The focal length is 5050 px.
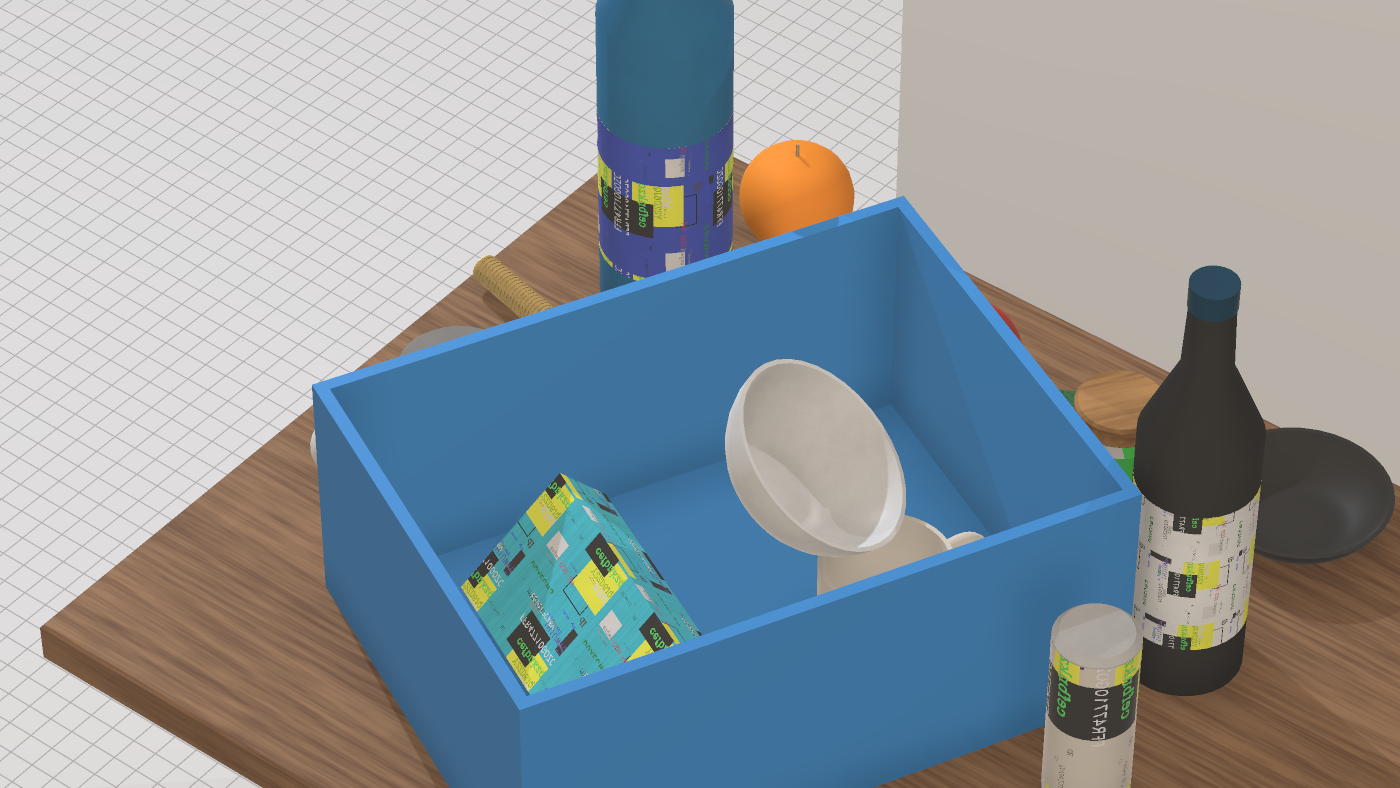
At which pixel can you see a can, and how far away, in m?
(1092,698), 2.924 m

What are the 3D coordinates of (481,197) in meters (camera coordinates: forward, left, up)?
(4.778, 0.207, 0.186)

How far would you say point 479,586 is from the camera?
10.114 ft

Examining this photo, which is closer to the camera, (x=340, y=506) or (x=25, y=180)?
(x=340, y=506)

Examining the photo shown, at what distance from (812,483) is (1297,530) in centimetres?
32.4

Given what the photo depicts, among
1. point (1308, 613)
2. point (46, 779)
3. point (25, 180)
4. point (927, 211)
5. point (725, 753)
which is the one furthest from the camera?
point (25, 180)

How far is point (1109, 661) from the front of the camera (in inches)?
114.48

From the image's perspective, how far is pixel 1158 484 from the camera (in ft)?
9.73

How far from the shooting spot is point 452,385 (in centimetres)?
306.8

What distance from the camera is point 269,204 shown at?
477.1 cm

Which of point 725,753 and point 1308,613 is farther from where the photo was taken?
point 1308,613

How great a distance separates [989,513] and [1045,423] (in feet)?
0.46

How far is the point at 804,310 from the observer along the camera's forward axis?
3.17 meters

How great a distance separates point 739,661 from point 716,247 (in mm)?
472

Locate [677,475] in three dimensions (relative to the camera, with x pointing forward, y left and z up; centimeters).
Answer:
(321.0, 1.4, -5.2)

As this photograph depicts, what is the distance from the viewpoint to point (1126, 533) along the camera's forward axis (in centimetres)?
297.3

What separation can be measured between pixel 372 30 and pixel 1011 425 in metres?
1.98

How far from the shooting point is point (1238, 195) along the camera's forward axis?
3.61 meters
